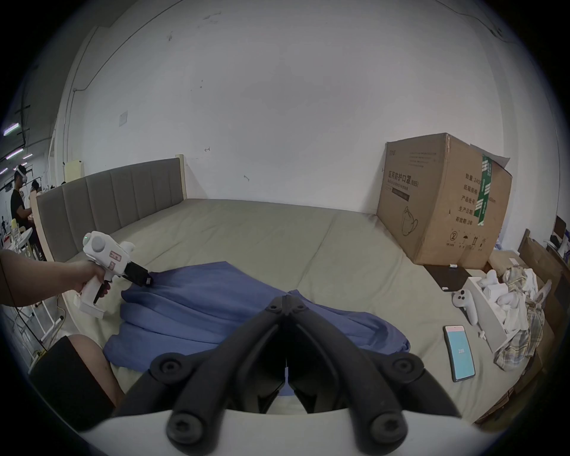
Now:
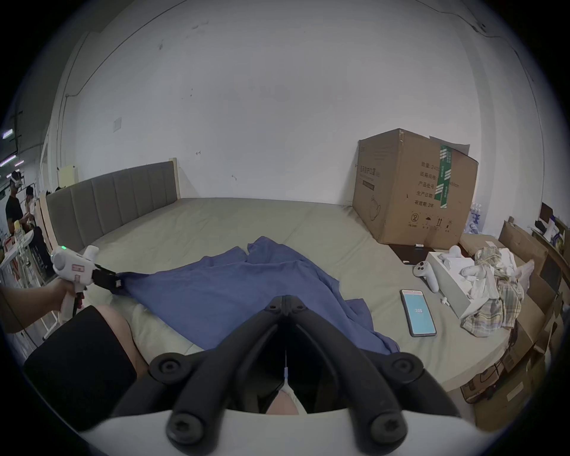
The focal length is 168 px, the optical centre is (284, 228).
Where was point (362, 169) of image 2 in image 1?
[392, 175]
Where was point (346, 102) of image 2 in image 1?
[373, 100]
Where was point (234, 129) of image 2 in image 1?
[248, 124]
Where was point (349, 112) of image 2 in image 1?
[376, 111]
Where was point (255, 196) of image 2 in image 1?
[270, 200]
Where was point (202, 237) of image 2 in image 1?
[208, 252]
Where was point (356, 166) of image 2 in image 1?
[383, 171]
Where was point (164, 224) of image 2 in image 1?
[165, 230]
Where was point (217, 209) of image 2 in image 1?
[226, 214]
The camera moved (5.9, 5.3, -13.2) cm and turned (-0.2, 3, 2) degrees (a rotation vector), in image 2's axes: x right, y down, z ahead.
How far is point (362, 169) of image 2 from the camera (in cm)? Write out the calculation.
In image 1: (392, 175)
Lens distortion: too large to triangulate
Depth by eye ≈ 97.8 cm
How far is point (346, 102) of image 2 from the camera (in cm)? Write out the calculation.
In image 1: (373, 100)
Lens distortion: too large to triangulate
Depth by eye ≈ 93.4 cm
